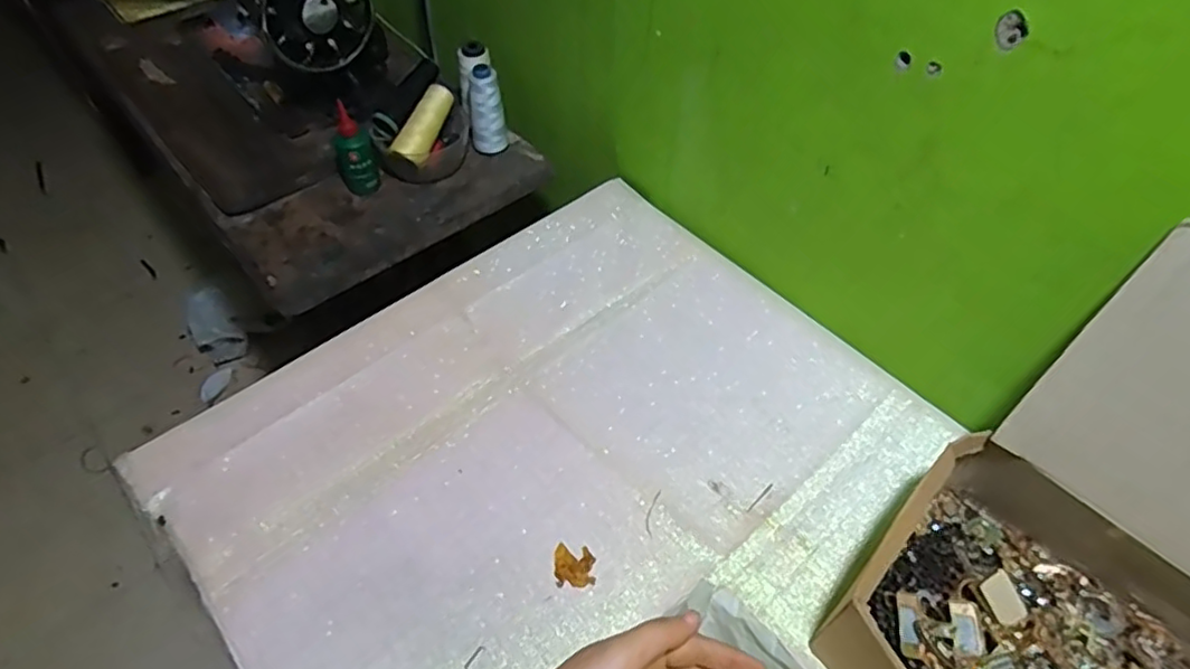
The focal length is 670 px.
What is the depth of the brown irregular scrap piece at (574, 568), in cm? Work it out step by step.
Edge pixels: (560, 542), (560, 587)
Actual size ~ 3.7 cm
Size in pixels = 587 - 542 = 45 px
Distance from the camera = focal length * actual size / size in pixels = 670 * 3.7 / 45 = 55.1 cm
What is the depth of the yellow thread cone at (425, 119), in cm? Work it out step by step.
Edge pixels: (450, 90), (405, 158)
Actual size ~ 10.4 cm
Size in pixels = sqrt((450 - 405)**2 + (158 - 90)**2) = 82 px
Distance from the camera = focal length * actual size / size in pixels = 670 * 10.4 / 82 = 85.0 cm
